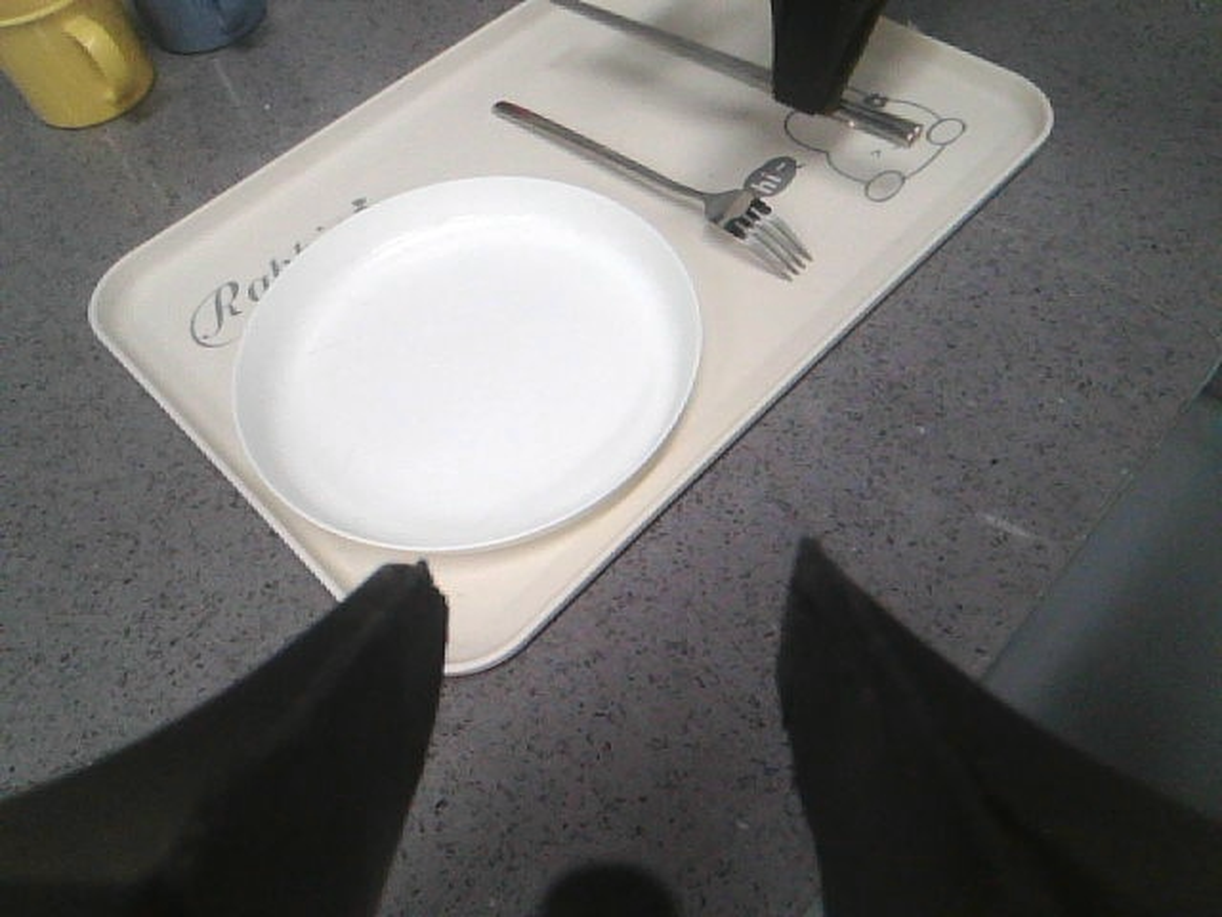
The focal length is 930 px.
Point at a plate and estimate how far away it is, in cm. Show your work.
Location: (468, 363)
Endpoints: (236, 411), (700, 318)
Apparent size = sqrt((700 - 236)**2 + (411 - 318)**2) = 473 px
Actual size ~ 18.1 cm
Distance = focal length * actual size / apparent size = 930 * 18.1 / 473 = 35.6 cm
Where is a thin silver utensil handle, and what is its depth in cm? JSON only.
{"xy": [506, 109], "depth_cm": 47.3}
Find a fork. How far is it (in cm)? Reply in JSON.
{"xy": [736, 211], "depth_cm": 39.8}
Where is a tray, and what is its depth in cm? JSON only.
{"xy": [867, 201], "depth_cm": 41.5}
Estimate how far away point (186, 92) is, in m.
0.514
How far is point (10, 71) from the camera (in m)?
0.475
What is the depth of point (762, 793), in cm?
28.2
